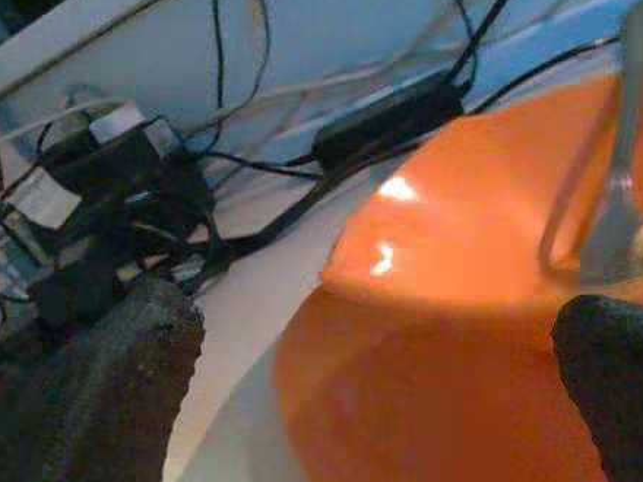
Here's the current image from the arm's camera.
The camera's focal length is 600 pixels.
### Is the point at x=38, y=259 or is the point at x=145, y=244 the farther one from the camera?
the point at x=38, y=259

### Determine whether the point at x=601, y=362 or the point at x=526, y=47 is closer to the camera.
the point at x=601, y=362

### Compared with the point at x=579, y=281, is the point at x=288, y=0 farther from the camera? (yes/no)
yes

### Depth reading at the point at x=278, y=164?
22.1 inches

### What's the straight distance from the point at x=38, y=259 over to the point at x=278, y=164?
10.7 inches

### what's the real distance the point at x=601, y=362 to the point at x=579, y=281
5.4 inches

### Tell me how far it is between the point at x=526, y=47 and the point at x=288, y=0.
8.2 inches

